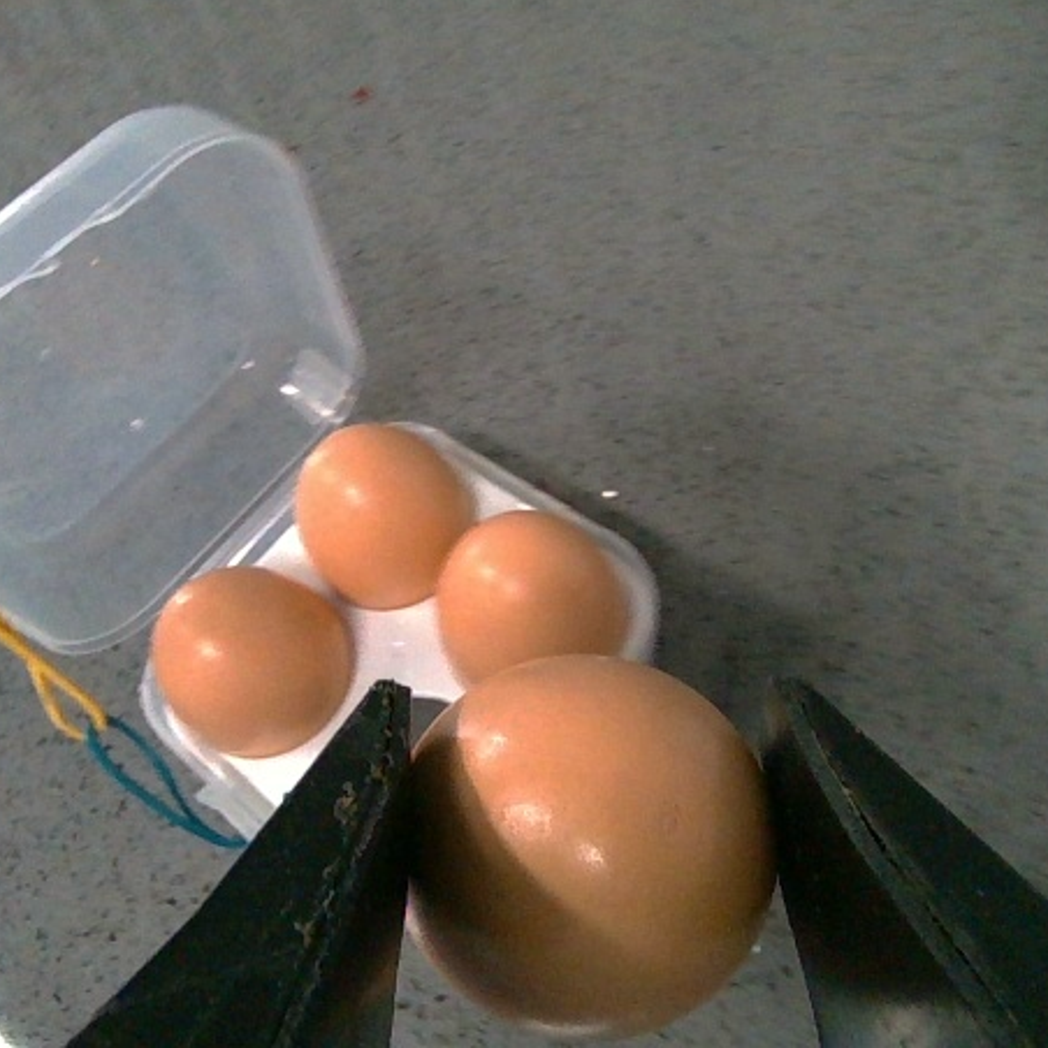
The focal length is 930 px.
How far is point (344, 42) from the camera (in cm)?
44.6
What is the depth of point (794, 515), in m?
0.25
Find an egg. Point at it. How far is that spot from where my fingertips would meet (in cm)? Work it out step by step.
Where the fingertips would meet: pixel (564, 710), depth ≈ 10.0 cm
Egg: pixel (590, 896), depth ≈ 8.4 cm
Ahead = object depth − fingertip depth = 8.4 − 10.0 = -1.6 cm
Right of the fingertips ≈ 0.1 cm
Down from the fingertips ≈ 1.3 cm
Total distance = √(ahead² + right² + down²) = √((-1.6)² + 0.1² + 1.3²) = 2.1 cm
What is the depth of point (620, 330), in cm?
29.9
